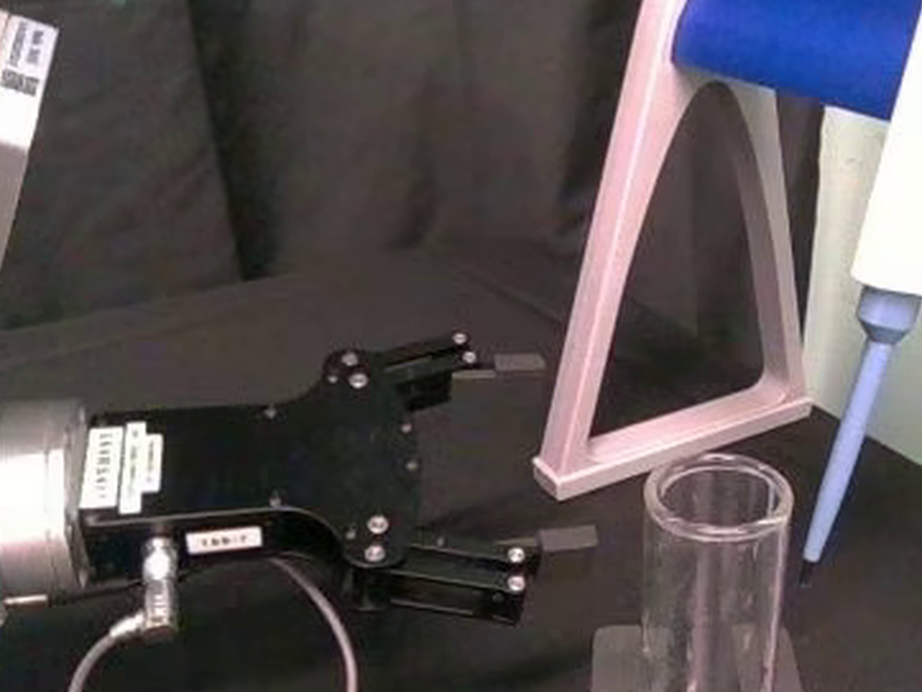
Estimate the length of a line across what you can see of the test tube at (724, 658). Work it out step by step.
Actual size ≈ 1.8 cm
Edges: (644, 655), (775, 661)
Apparent size = √((775 - 644)² + (661 - 655)²) = 131 px
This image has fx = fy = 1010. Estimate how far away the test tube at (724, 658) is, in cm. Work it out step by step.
Distance = focal length × actual size / apparent size = 1010 × 1.8 / 131 = 13.9 cm
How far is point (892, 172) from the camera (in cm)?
29.6
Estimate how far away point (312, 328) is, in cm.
65.7
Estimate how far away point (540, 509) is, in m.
0.482
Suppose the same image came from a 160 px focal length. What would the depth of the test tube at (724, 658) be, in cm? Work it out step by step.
Distance = focal length × actual size / apparent size = 160 × 1.8 / 131 = 2.2 cm
